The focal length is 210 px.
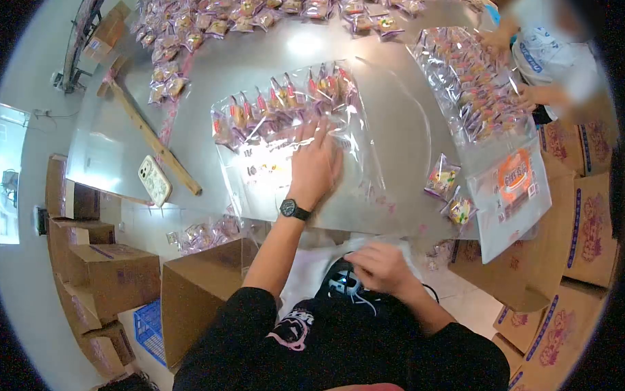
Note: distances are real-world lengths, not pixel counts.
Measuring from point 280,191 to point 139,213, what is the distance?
145.5cm

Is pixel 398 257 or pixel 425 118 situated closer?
pixel 398 257

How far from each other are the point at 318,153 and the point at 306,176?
0.155 feet

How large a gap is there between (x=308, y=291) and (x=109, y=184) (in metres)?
1.90

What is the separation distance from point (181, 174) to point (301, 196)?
0.34m

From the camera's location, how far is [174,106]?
0.50m

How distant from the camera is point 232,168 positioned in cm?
47.1

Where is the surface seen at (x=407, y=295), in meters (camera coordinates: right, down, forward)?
(0.169, 0.176, 0.314)

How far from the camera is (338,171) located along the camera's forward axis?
0.44m

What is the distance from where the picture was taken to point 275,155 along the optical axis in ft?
1.52

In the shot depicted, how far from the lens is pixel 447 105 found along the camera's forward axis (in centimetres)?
42.9

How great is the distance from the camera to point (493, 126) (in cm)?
34.6

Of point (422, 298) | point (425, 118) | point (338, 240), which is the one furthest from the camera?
point (338, 240)

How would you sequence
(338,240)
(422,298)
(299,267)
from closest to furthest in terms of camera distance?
(422,298) < (299,267) < (338,240)

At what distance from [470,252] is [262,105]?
1073 mm

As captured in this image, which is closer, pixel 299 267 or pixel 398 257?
pixel 398 257

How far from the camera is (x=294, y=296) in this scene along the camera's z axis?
1.571ft

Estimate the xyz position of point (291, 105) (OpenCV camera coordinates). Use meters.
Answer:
(-0.041, -0.183, 0.400)

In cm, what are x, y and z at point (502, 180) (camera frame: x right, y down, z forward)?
(49.7, -3.5, 37.9)

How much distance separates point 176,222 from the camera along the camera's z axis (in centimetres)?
115.4

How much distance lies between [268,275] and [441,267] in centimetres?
102.8

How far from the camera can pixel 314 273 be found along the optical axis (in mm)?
489

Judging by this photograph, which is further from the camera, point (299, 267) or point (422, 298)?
point (299, 267)
